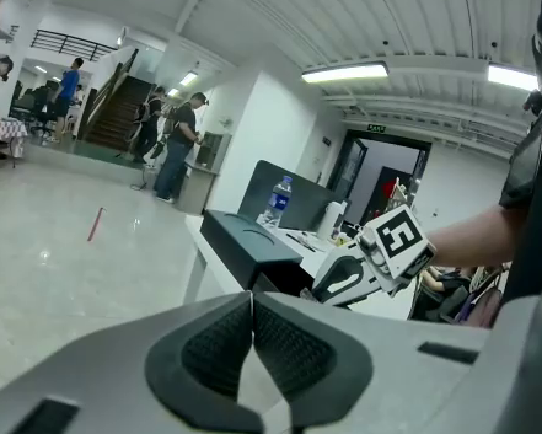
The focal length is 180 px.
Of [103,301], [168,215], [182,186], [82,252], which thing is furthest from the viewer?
[182,186]

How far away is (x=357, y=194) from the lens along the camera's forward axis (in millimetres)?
3832

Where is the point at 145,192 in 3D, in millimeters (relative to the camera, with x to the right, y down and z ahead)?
(-2114, -397, 2710)

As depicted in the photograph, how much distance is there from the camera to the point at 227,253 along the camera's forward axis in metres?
0.386

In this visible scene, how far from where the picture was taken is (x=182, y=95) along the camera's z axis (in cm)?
402.1

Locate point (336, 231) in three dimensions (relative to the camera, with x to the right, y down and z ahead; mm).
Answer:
(391, 90, 1093)

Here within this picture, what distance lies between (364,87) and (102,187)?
4.483 m

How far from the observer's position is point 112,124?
314.6 cm

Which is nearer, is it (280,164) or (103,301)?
(103,301)

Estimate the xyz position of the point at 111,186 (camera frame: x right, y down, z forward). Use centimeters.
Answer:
(-245.0, -44.4, 223.8)

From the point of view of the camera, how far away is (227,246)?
0.390 meters

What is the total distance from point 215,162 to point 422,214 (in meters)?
3.578

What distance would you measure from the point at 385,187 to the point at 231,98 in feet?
11.104

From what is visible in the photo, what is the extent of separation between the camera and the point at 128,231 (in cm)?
152.3

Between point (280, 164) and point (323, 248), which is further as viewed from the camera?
point (280, 164)

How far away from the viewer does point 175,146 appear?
8.287 feet

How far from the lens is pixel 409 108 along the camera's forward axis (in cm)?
230.3

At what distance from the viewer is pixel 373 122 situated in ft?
10.869

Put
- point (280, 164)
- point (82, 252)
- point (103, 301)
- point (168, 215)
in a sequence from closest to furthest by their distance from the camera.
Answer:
point (103, 301) → point (82, 252) → point (168, 215) → point (280, 164)

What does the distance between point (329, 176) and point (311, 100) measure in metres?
1.763

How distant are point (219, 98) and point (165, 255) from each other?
3.249m

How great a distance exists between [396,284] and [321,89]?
402.3 cm

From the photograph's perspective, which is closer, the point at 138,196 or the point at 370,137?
the point at 138,196
